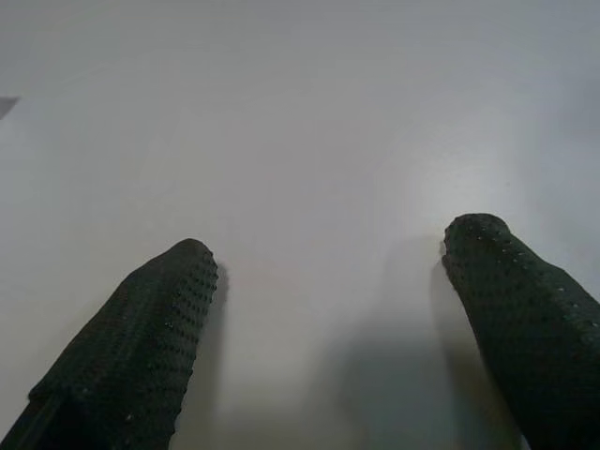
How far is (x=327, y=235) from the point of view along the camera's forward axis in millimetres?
118

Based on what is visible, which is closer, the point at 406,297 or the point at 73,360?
the point at 73,360

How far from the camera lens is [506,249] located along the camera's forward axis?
3.01 inches

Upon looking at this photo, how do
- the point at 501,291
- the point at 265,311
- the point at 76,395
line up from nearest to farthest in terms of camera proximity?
the point at 76,395 → the point at 501,291 → the point at 265,311

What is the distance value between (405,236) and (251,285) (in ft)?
0.157

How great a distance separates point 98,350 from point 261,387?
1.79 inches

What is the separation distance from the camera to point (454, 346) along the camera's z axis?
3.66 inches

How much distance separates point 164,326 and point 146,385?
10 millimetres

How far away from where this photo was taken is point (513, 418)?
8.3 centimetres

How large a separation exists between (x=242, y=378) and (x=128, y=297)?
0.129 feet

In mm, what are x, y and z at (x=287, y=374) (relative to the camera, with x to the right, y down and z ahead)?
(-4, 37, 94)

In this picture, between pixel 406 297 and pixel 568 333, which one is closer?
pixel 568 333

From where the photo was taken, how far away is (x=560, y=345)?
0.204 ft

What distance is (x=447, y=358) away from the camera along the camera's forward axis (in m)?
0.091

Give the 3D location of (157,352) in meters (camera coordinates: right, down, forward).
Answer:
(-0.026, 0.023, 0.069)

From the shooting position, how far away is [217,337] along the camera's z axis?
101mm

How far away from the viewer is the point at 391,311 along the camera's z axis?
0.101 metres

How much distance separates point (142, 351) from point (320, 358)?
1.84 inches

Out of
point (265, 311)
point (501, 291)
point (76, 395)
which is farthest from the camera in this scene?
point (265, 311)

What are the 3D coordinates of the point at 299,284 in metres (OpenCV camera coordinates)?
(-0.001, 0.017, 0.109)

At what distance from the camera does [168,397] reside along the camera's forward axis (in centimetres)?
6.9

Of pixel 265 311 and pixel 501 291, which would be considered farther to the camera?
pixel 265 311
